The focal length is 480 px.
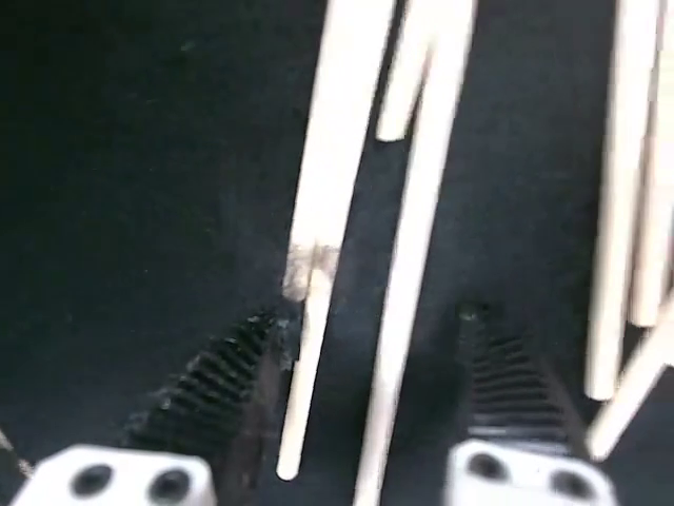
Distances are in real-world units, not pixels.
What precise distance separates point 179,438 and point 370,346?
5.4cm

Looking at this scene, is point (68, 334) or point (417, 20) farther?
point (68, 334)

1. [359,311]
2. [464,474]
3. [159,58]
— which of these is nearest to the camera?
[464,474]

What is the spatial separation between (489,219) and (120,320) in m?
0.091

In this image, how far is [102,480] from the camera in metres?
0.075

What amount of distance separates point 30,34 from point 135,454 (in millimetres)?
81

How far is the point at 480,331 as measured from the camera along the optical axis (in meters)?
0.107

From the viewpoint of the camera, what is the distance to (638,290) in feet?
0.370

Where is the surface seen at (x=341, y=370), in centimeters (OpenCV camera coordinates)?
(0.3, 3.3, 12.6)

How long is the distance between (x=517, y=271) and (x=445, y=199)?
0.083ft

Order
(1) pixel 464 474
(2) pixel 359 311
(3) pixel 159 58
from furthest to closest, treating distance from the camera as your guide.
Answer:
(2) pixel 359 311 → (3) pixel 159 58 → (1) pixel 464 474

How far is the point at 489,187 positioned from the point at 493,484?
2.30 inches

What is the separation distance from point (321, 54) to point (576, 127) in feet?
0.177

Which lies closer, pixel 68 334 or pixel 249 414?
pixel 249 414

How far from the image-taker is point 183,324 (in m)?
0.119

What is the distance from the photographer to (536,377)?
0.094 meters

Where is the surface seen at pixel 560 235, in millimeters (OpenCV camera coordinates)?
(52, -2, 108)

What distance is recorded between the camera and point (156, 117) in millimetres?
99

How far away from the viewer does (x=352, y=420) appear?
13.3 cm

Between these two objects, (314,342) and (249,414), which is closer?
(249,414)

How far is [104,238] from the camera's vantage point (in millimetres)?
110

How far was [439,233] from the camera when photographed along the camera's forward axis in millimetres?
108

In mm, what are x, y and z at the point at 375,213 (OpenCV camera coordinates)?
(10, -7, 108)
